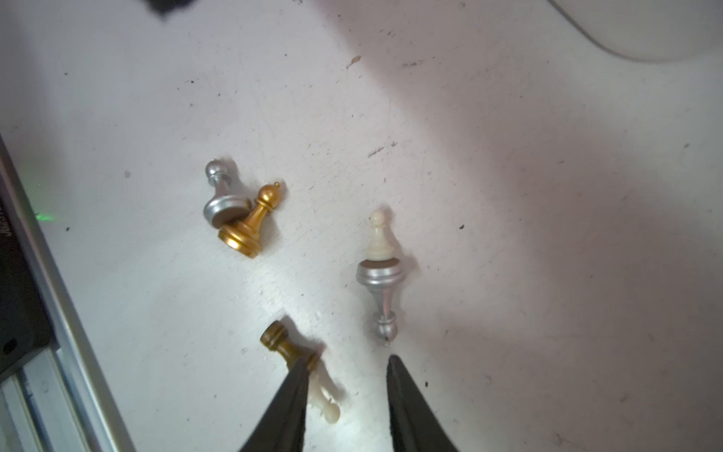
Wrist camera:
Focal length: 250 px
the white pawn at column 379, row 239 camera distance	5 inches
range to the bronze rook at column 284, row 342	5 inches
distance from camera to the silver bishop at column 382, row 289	5 inches
